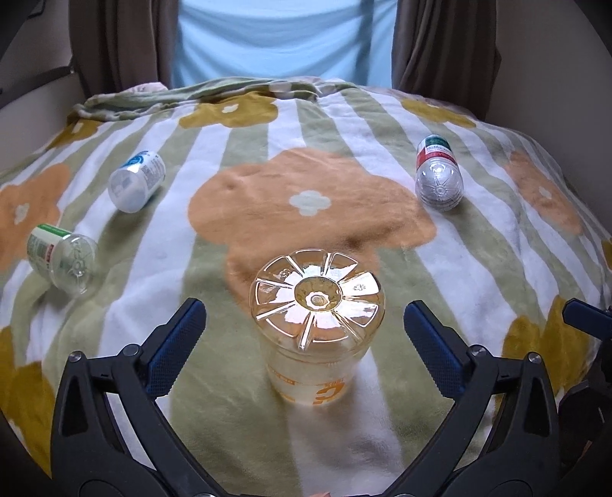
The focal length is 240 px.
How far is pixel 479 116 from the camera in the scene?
90.7cm

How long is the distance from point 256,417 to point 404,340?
0.374 ft

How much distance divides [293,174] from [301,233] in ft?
0.388

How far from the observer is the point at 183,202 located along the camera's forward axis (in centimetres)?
25.8

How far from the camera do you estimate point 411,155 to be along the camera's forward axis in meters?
0.382

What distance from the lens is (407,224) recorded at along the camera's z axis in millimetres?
241

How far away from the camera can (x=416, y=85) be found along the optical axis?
0.861 meters

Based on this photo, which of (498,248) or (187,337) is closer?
(187,337)

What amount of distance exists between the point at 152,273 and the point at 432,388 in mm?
242

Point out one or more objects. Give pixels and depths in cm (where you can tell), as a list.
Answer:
- clear yellow-tinted cup [318, 329]
- striped flower blanket [306, 199]: 27.0 cm

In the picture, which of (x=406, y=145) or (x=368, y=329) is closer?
(x=368, y=329)

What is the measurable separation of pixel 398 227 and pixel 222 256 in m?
0.178

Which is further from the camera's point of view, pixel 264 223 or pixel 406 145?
pixel 406 145

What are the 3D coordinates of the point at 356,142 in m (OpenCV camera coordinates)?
(0.090, -0.168, 0.396)

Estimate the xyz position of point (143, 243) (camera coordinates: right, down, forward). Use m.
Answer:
(-0.172, 0.009, 0.206)

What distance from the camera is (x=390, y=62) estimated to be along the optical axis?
3.058 feet

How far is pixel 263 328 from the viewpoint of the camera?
8.7 cm

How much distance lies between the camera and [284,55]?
0.875 m
